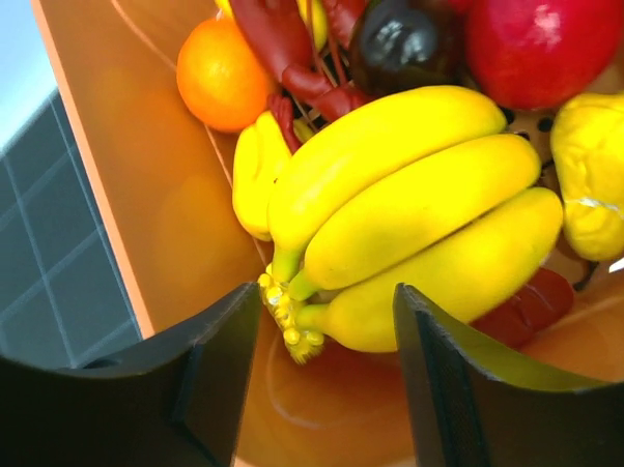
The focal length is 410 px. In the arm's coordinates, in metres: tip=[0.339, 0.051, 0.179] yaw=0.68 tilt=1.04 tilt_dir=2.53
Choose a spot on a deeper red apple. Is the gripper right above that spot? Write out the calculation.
Deeper red apple: at (535, 51)
Where the gripper would land: (361, 295)
Gap right in the picture ≈ 0.077 m
Gap up in the picture ≈ 0.117 m
Picture right, in the arm's axes = (cos(yaw), sin(yaw)) = (cos(0.68), sin(0.68)) = (0.778, 0.629)
Picture up, in the arm's axes = (-sin(yaw), cos(yaw)) = (-0.629, 0.778)
Move = gap right · picture right + gap up · picture up = 0.077 · (0.778, 0.629) + 0.117 · (-0.629, 0.778) = (-0.014, 0.139) m
Goal = tip + move = (0.339, 0.051) + (-0.014, 0.139) = (0.325, 0.190) m
Distance to move = √((-0.014)² + 0.139²) = 0.140 m
Lined up (within 0.02 m)? 0.140 ≥ 0.02, so no
